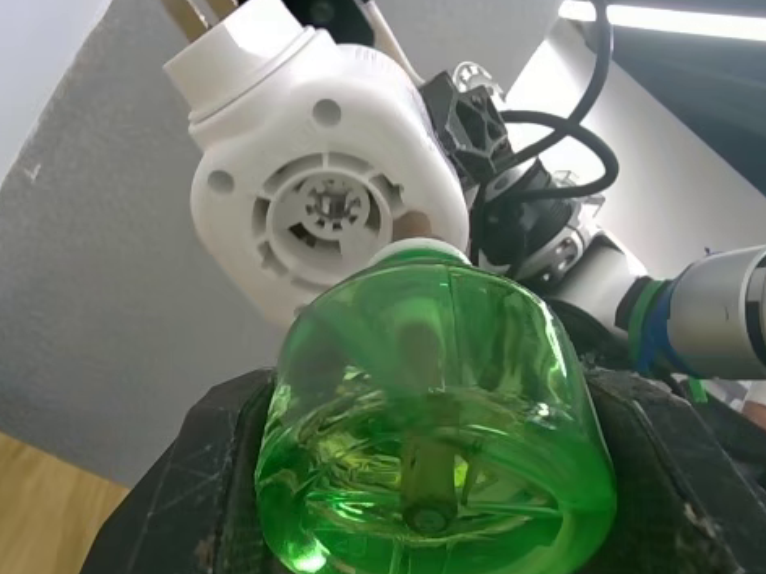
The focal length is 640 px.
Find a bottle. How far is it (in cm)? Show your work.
Position in the image: (426, 430)
Opposite edges: (255, 484), (584, 383)
Size in pixels = √((584 − 255)² + (484 − 383)²) = 344 px
Real size ≈ 4.2 cm
Depth = focal length × real size ÷ size in pixels = 640 × 4.2 ÷ 344 = 7.8 cm
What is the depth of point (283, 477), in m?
0.07
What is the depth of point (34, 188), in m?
0.56
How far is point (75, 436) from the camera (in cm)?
64.0
